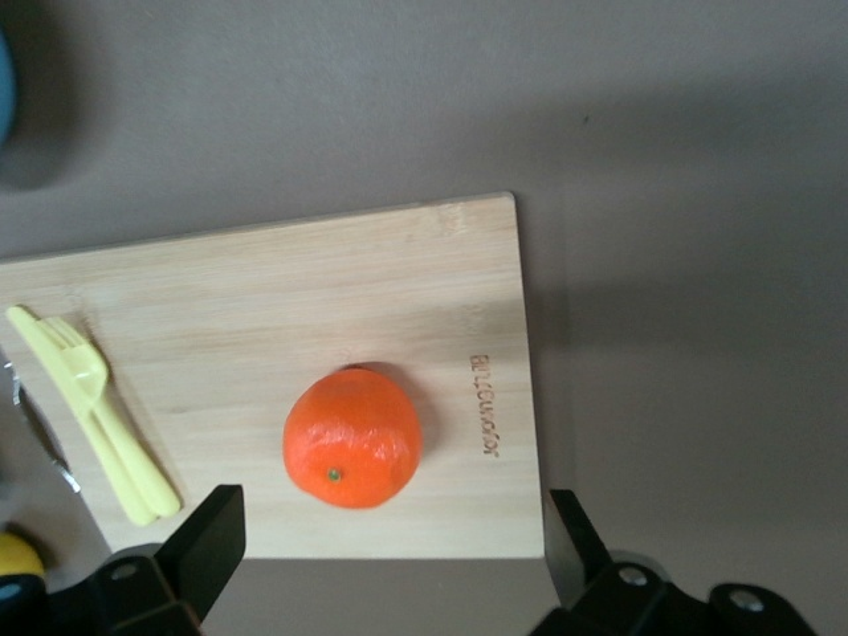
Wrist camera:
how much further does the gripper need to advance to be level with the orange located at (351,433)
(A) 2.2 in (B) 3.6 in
(B)
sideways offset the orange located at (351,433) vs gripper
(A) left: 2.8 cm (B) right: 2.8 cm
(A)
